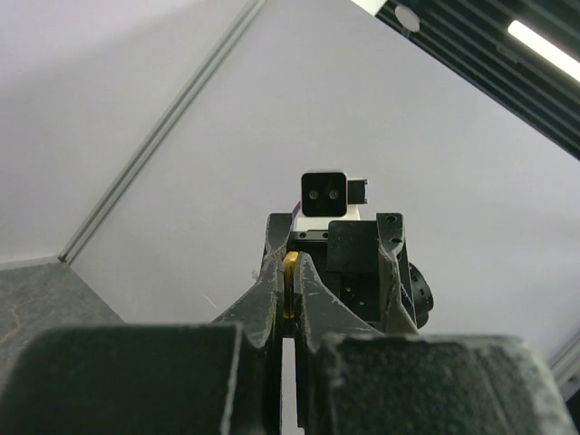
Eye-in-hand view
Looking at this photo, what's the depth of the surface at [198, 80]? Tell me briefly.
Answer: Somewhere near 86.8cm.
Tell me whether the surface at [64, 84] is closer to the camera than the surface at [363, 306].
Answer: No
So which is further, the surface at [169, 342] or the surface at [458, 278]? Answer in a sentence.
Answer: The surface at [458, 278] sits farther back.
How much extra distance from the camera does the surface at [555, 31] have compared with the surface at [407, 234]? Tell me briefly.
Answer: 117.6cm farther.
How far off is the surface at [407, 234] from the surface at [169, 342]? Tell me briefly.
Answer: approx 79.6cm
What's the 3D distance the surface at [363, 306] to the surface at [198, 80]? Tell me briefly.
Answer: approx 78.2cm
